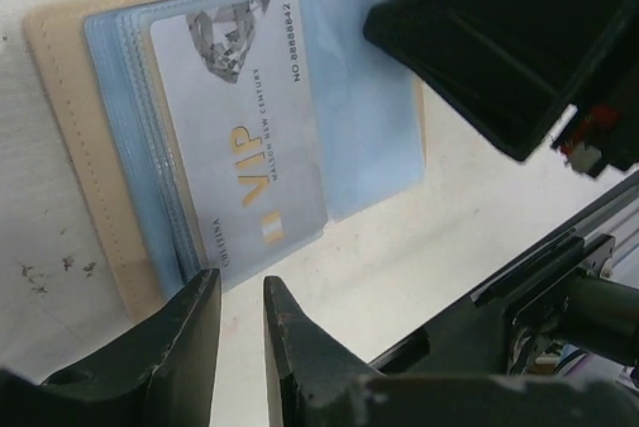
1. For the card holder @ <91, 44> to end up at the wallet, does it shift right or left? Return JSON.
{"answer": "right"}
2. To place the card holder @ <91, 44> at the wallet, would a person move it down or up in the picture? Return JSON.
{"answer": "down"}
